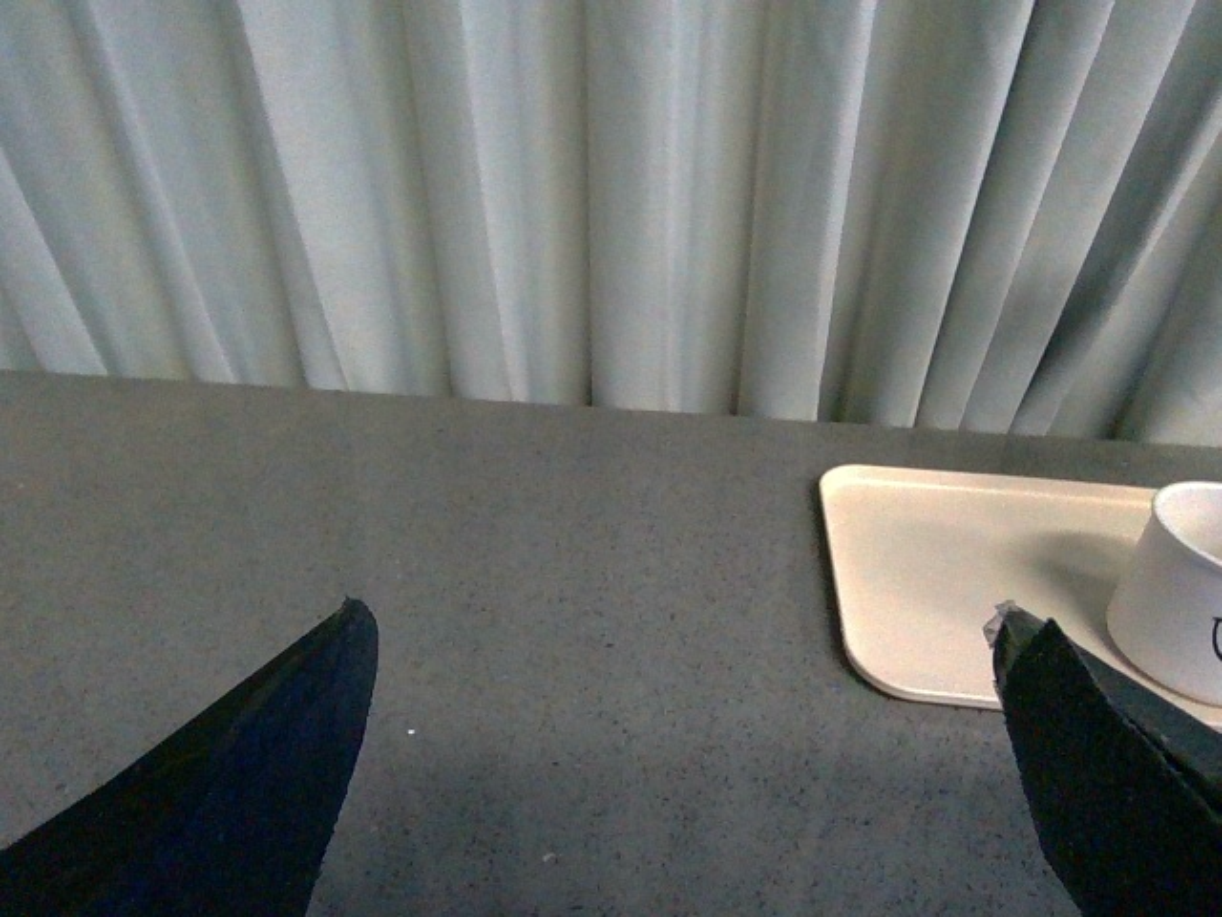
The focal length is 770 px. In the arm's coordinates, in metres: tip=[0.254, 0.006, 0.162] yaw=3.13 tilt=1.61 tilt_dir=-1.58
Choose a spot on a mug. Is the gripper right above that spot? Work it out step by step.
Mug: at (1184, 593)
Where the gripper would land: below the image
Gap right in the image ≈ 0.277 m
Gap up in the image ≈ 0.218 m
Image right, in the arm's axes = (cos(yaw), sin(yaw)) = (cos(3.13), sin(3.13)) = (-1.000, 0.012)
Image up, in the arm's axes = (-sin(yaw), cos(yaw)) = (-0.012, -1.000)
Move = gap right × image right + gap up × image up = 0.277 × (-1.000, 0.012) + 0.218 × (-0.012, -1.000) = (-0.280, -0.215) m
Target = tip + move = (0.254, 0.006) + (-0.280, -0.215) = (-0.026, -0.209) m
Distance to move = √((-0.280)² + (-0.215)²) = 0.353 m
Lined up (within 0.02 m)? 0.353 ≥ 0.02, so no
